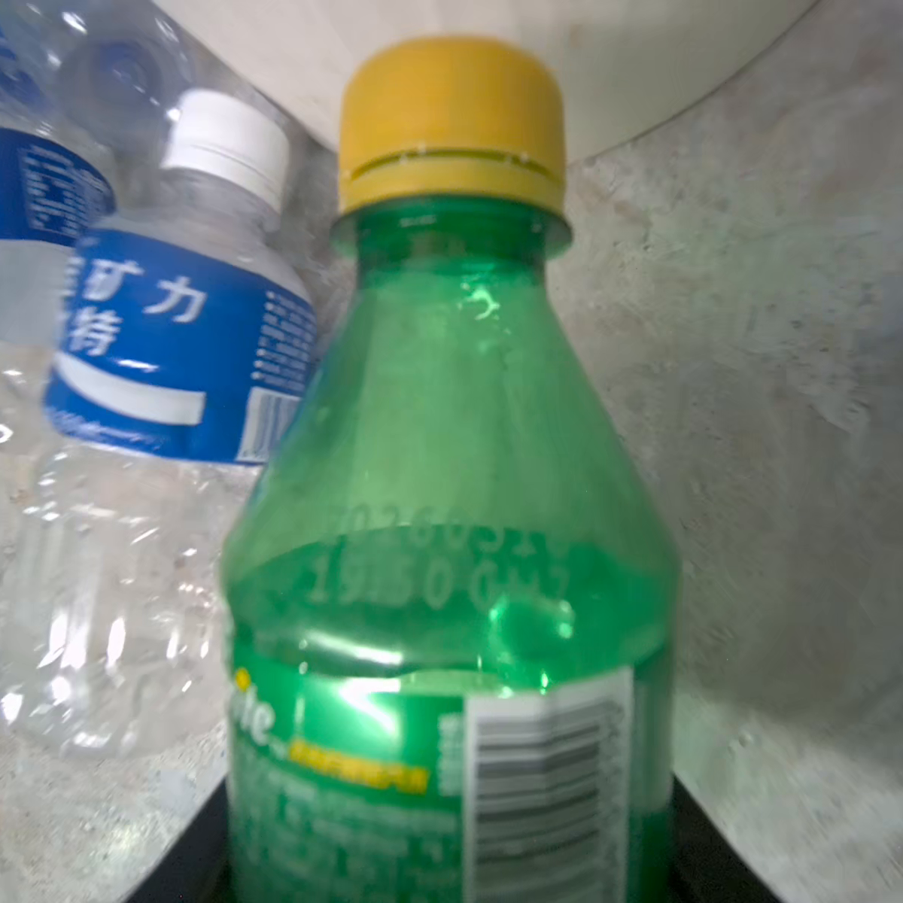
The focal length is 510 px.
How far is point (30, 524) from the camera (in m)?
0.219
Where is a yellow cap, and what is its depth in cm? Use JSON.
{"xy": [452, 123], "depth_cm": 5.6}
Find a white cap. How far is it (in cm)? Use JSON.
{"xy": [226, 142], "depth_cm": 13.5}
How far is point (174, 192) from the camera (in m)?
0.137
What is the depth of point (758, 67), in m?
0.129
